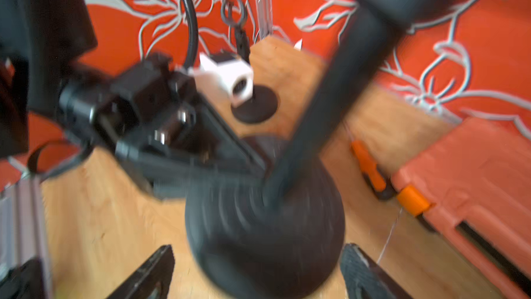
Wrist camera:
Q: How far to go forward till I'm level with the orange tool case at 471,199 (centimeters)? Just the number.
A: 14.2
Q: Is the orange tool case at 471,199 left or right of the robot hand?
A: right
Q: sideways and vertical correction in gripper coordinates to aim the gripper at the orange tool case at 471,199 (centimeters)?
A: right by 28.0, then down by 9.2
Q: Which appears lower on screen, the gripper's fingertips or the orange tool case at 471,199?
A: the gripper's fingertips
